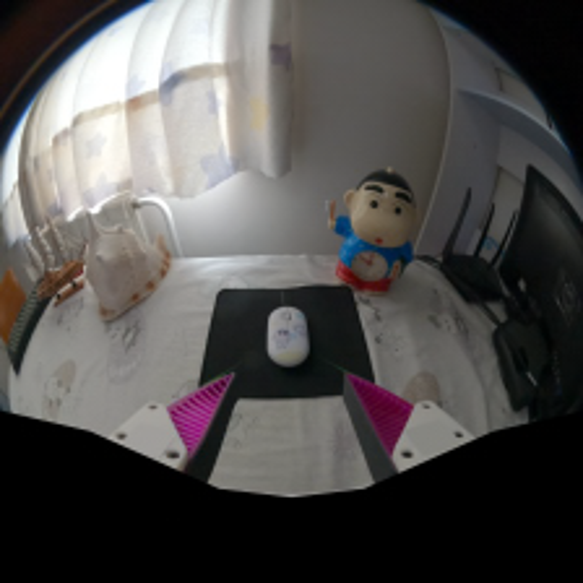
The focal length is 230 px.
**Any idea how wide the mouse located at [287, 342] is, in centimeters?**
About 5.6cm.

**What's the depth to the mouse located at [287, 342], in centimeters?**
About 31.0cm.

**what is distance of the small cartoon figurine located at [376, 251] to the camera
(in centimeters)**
About 35.1cm.

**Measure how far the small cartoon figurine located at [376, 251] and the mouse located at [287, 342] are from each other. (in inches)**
About 7.9in.

